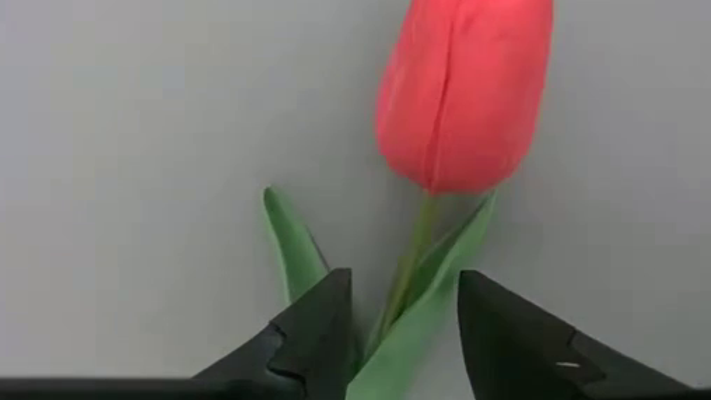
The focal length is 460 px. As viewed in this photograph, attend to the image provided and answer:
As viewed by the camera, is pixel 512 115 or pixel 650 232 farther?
pixel 650 232

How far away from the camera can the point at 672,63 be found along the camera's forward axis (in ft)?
0.348

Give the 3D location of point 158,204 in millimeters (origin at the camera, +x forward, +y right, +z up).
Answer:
(123, -53, -1)

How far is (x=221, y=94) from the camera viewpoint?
0.116 meters

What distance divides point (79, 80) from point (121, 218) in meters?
0.037

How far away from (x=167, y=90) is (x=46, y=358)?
8.8 cm

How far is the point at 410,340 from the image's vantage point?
11.4 cm

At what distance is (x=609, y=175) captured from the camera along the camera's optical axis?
111 mm

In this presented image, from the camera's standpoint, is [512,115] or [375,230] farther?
[375,230]

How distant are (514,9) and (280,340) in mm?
66

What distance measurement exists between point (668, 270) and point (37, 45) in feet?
0.564

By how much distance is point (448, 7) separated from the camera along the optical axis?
0.079m

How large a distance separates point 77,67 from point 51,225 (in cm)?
4.4

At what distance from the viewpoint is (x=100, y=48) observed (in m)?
0.117

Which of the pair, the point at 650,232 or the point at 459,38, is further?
the point at 650,232

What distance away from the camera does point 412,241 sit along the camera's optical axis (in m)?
0.116

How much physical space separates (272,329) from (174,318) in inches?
2.70

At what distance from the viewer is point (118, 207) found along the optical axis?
0.406 ft

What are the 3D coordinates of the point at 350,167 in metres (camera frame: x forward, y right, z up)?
(0.117, -0.001, 0.008)

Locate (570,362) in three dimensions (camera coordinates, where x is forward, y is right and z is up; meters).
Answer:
(0.062, 0.030, -0.023)

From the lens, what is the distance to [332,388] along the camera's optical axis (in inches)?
2.97
